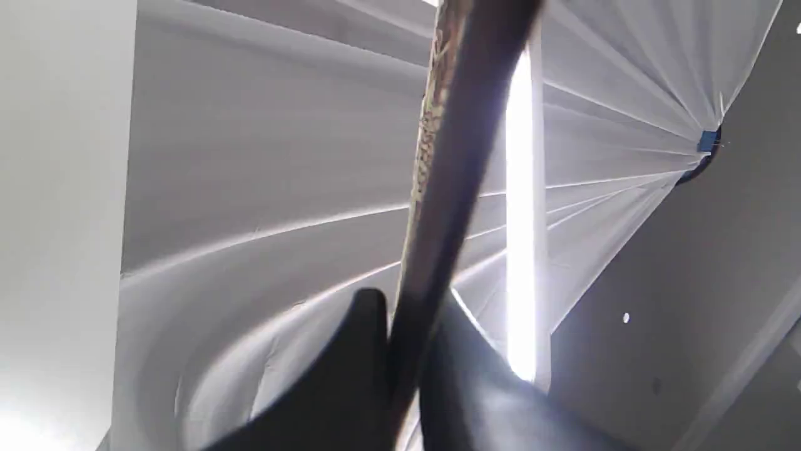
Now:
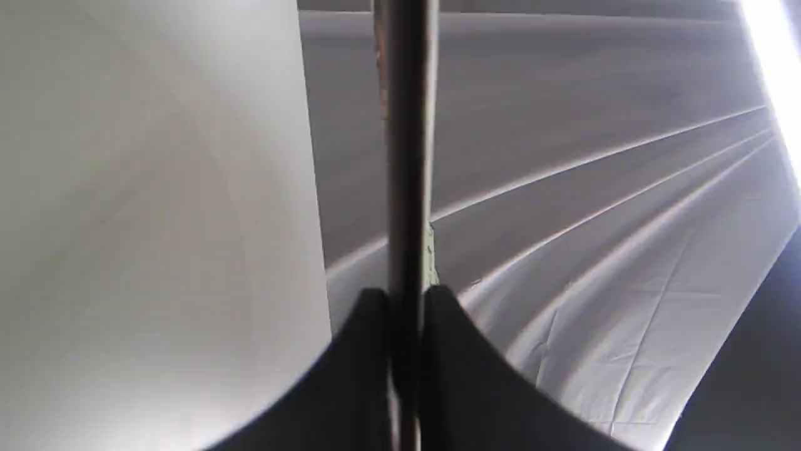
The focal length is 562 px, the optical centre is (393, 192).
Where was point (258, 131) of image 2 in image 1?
[62, 109]
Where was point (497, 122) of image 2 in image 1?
[347, 150]
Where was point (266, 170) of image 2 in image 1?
[64, 151]
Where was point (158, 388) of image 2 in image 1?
out of view
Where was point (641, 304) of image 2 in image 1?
hidden
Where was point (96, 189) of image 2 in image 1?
out of view
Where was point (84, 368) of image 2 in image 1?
out of view
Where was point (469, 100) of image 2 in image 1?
[324, 124]
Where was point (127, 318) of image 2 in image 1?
out of view
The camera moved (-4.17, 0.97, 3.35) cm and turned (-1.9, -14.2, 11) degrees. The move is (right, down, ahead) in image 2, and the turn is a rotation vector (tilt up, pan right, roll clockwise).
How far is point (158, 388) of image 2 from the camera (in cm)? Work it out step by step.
In image 1: out of view, so can't triangulate
Depth by eye ≈ 35.1 cm
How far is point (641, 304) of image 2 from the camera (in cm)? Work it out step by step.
In image 1: hidden, so can't triangulate
Depth by eye ≈ 164.7 cm
